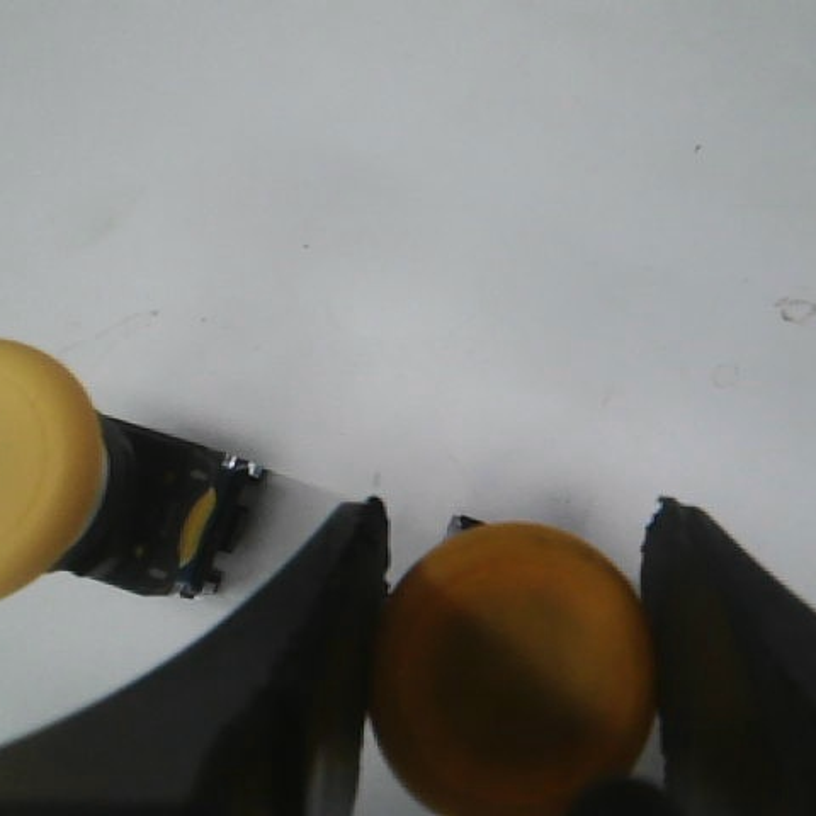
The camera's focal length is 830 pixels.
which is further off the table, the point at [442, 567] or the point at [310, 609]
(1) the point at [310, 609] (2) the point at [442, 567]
1
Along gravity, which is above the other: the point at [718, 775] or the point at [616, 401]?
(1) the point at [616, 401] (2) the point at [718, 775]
2
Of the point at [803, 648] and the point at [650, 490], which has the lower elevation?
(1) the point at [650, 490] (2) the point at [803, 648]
1
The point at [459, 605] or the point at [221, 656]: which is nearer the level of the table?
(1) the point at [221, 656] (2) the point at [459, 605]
2
